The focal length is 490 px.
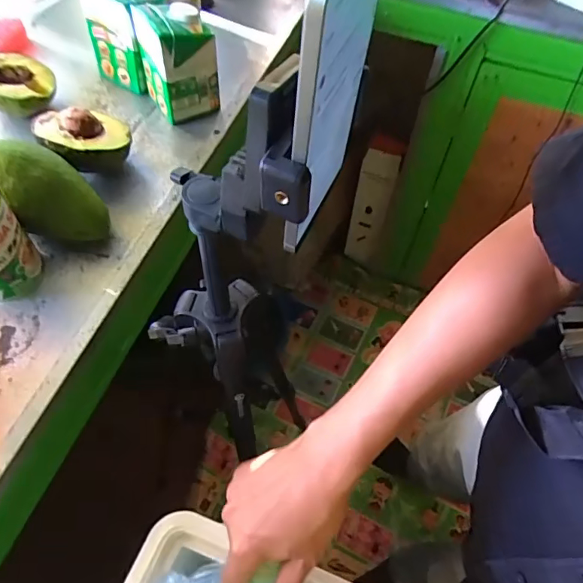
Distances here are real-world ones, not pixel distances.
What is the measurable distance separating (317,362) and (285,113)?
3.792ft

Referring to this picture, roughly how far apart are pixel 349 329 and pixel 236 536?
1.134m

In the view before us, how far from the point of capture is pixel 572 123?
90.2cm

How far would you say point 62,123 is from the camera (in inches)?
21.32

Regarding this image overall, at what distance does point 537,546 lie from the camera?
0.344 m

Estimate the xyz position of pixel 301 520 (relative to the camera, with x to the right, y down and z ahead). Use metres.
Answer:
(0.007, 0.167, 0.346)

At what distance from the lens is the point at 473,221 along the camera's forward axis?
1.103 m

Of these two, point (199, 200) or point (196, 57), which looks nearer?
point (199, 200)

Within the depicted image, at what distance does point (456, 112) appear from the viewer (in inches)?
37.48

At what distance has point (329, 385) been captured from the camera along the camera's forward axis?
1.315 m

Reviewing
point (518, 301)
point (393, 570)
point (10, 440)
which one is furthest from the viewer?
point (393, 570)

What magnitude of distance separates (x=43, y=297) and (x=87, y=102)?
29.6cm

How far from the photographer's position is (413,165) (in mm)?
1053

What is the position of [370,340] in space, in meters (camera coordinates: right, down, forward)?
(0.227, 0.143, 1.394)

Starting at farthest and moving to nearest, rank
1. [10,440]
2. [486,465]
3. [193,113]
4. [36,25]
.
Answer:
[36,25], [193,113], [486,465], [10,440]

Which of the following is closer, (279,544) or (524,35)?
(279,544)

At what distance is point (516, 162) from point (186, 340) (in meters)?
0.848

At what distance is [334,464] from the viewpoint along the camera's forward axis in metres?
0.349

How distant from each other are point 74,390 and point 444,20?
0.808 m

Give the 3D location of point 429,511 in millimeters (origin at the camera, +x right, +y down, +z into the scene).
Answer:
(362, 575, 1245)

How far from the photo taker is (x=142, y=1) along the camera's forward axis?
58.7cm

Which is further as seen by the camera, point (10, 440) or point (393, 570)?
point (393, 570)

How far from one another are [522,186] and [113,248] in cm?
85.0
